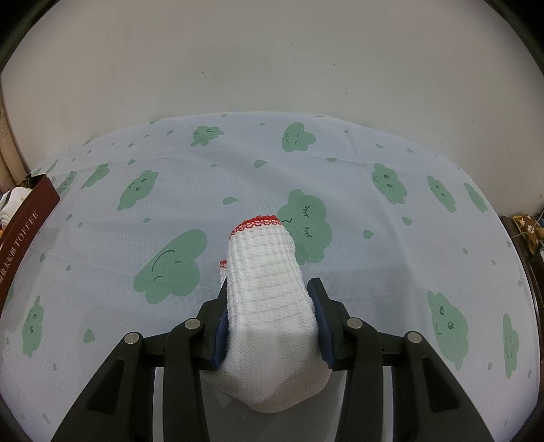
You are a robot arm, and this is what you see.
**Question:** Estimate depth: the point at column 260, row 63.
**Answer:** Approximately 239 millimeters.

**Question:** distance from camera to the point at column 282, row 169?
**Answer:** Approximately 210 millimeters.

**Question:** What depth does the camera see the point at column 294, row 373 at?
**Answer:** Approximately 73 millimeters.

**Question:** Find the distance between the point at column 224, row 203 and the camera.
**Answer:** Approximately 178 millimeters.

**Question:** Check which of the point at column 114, row 106 and the point at column 107, row 293 is farther from the camera.
**Answer:** The point at column 114, row 106.

**Question:** How far would I have to move to get from the point at column 114, row 106 to the point at column 224, row 203 in a straight line?
**Answer:** Approximately 371 millimeters.

**Question:** Check whether the distance from the camera to the point at column 153, row 266 exceeds 200 millimeters.
**Answer:** No.

